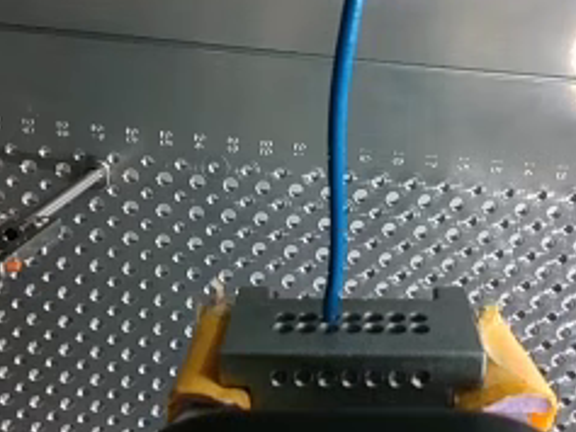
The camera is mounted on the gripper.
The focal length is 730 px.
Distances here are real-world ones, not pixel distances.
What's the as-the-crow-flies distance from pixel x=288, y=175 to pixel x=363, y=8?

about 107 millimetres

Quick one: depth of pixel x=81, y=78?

about 435 millimetres

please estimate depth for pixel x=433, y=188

about 441 millimetres

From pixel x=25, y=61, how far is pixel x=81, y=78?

about 32 millimetres

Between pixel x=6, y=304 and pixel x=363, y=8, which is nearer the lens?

pixel x=363, y=8

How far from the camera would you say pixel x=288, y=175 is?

about 445 millimetres

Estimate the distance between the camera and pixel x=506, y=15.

about 410 millimetres

